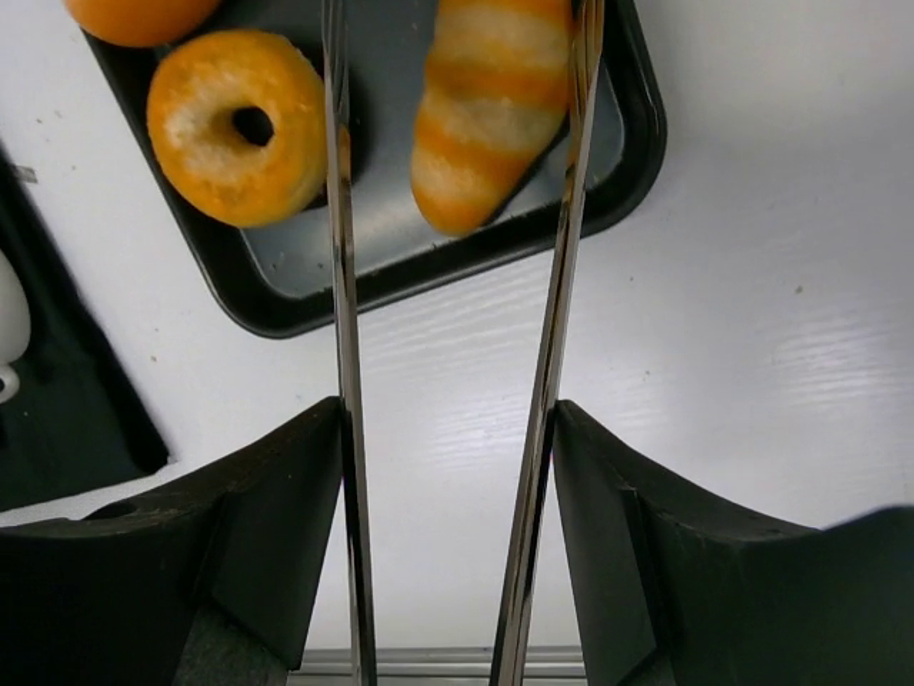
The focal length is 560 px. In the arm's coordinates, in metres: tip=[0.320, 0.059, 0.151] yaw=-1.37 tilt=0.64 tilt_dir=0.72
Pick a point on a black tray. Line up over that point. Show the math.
Black tray: at (364, 272)
Going straight down, the gripper lands at: (554, 297)
Offset right in the picture ≈ -0.101 m
Offset up in the picture ≈ 0.005 m
Picture right, in the arm's axes = (cos(yaw), sin(yaw)) = (cos(-1.37), sin(-1.37)) = (0.199, -0.980)
Picture up, in the arm's axes = (-sin(yaw), cos(yaw)) = (0.980, 0.199)
Move = offset right * picture right + offset up * picture up = -0.101 * (0.199, -0.980) + 0.005 * (0.980, 0.199) = (-0.015, 0.100) m
Target = tip + move = (0.320, 0.059) + (-0.015, 0.100) = (0.305, 0.159) m
Length of the move = sqrt((-0.015)^2 + 0.100^2) = 0.101 m
Already lined up (within 0.02 m)? 0.101 >= 0.02, so no
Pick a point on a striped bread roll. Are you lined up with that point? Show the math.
Striped bread roll: at (486, 115)
Going straight down, the gripper lands at: (554, 297)
Offset right in the picture ≈ -0.023 m
Offset up in the picture ≈ 0.079 m
Picture right, in the arm's axes = (cos(yaw), sin(yaw)) = (cos(-1.37), sin(-1.37)) = (0.199, -0.980)
Picture up, in the arm's axes = (-sin(yaw), cos(yaw)) = (0.980, 0.199)
Move = offset right * picture right + offset up * picture up = -0.023 * (0.199, -0.980) + 0.079 * (0.980, 0.199) = (0.073, 0.038) m
Target = tip + move = (0.320, 0.059) + (0.073, 0.038) = (0.393, 0.097) m
Length of the move = sqrt(0.073^2 + 0.038^2) = 0.082 m
Lined up (within 0.02 m)? 0.082 >= 0.02, so no
